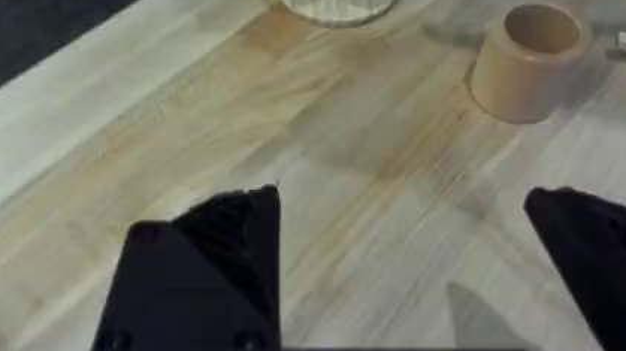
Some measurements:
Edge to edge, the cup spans 5.6 cm.
